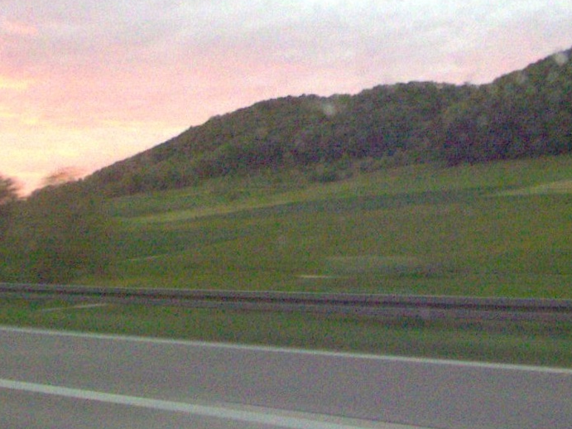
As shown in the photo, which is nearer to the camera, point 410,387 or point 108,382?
point 410,387

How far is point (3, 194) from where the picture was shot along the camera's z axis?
81.3 metres

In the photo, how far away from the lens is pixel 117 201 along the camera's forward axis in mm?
70959

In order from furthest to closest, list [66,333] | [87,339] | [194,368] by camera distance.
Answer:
[66,333], [87,339], [194,368]

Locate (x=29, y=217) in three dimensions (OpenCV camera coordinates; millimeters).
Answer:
(-19335, 248, 65802)

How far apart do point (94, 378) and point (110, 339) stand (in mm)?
4019

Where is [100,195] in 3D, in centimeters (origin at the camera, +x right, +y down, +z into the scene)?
(-1430, -141, 6664)

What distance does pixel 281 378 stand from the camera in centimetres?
892

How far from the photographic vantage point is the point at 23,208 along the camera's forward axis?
67.1m

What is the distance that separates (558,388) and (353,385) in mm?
2103

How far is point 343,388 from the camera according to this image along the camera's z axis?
8217 mm

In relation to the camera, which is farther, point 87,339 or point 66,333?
point 66,333

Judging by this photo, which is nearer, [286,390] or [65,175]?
[286,390]

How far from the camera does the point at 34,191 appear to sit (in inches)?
3239

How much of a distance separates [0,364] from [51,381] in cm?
166

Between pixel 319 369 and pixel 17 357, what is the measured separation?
425 centimetres

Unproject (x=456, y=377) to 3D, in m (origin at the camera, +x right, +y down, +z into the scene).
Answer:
(1.89, 1.72, 8.76)

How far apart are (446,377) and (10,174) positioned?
253 ft

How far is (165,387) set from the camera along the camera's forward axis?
8.66 m

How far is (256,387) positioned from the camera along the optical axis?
8472 millimetres

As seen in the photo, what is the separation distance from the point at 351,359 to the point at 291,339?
2.21 m

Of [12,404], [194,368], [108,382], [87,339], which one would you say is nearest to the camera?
[12,404]

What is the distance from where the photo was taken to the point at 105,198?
2768 inches
